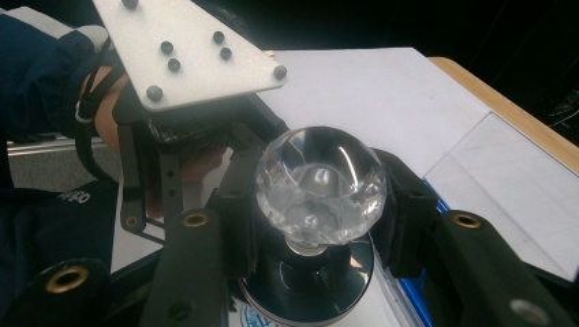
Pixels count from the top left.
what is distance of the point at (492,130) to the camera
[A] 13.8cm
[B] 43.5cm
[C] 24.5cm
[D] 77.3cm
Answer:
[C] 24.5cm
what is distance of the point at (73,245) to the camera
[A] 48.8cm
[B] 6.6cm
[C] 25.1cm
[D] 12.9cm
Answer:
[C] 25.1cm
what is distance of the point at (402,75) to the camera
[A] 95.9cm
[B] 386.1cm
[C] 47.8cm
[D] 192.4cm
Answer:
[C] 47.8cm
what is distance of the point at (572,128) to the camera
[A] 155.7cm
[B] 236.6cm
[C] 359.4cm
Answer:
[A] 155.7cm
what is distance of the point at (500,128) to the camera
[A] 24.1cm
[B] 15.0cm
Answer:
[A] 24.1cm
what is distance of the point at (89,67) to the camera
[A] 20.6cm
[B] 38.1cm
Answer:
[A] 20.6cm
